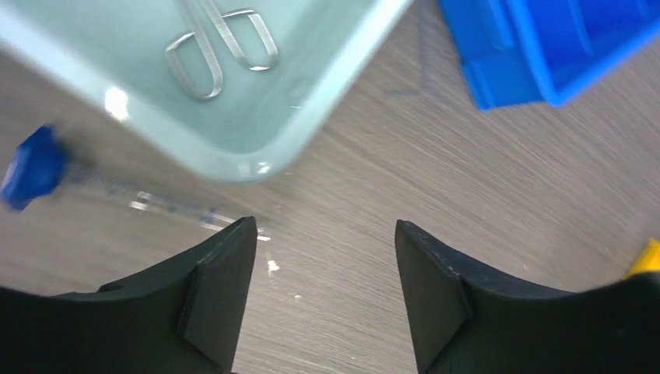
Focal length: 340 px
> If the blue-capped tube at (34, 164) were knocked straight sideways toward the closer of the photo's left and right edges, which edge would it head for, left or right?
left
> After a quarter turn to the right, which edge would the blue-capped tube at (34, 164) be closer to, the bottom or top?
top
